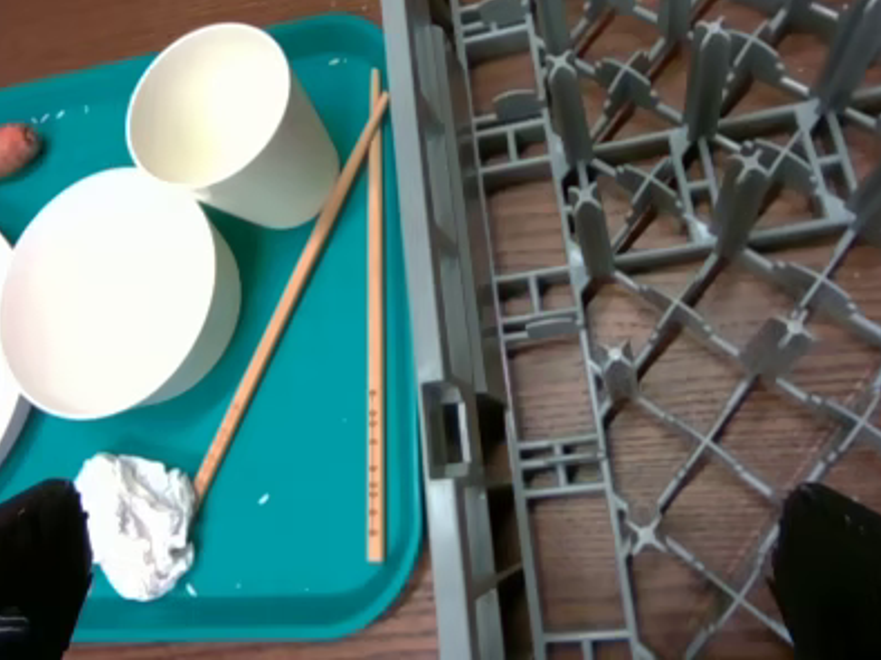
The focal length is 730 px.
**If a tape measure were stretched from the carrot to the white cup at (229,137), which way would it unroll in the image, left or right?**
right

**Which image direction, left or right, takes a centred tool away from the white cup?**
right

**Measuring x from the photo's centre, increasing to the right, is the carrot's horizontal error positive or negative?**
negative

